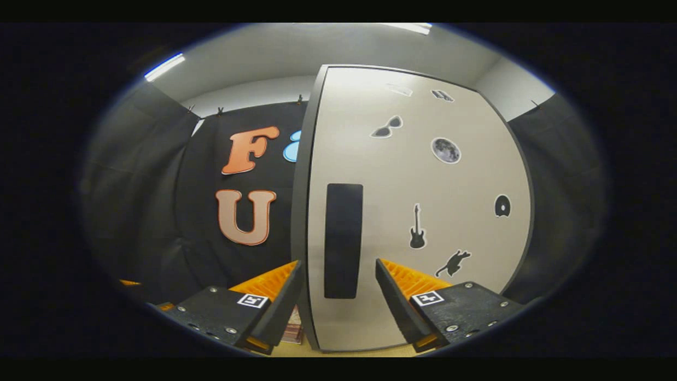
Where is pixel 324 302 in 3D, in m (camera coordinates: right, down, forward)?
(-0.016, 0.149, 0.167)

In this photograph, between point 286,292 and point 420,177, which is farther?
point 420,177

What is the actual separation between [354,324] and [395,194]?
0.645ft

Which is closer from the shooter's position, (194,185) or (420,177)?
(420,177)

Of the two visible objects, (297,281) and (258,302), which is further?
(297,281)

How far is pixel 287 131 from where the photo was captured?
802 millimetres

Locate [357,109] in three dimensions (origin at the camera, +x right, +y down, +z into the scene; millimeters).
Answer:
(28, -136, 231)

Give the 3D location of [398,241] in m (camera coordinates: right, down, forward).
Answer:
(0.068, 0.065, 0.180)

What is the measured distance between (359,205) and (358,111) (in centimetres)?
15.6

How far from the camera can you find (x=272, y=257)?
686mm

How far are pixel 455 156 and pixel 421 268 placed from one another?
0.175 metres

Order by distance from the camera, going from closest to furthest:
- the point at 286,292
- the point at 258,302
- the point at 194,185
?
the point at 258,302 → the point at 286,292 → the point at 194,185

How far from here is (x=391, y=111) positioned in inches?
8.96

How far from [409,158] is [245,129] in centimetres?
86.3

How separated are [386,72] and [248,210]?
2.491 feet

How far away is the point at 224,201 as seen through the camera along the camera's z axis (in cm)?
69.9

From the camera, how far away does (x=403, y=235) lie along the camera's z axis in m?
0.181

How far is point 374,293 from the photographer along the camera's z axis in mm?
168

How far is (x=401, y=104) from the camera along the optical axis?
0.761ft

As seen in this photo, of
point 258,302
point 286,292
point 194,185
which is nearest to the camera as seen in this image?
point 258,302

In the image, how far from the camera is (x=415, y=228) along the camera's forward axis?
0.182 meters

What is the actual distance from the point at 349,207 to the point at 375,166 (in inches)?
2.64

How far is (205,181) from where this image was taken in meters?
0.705
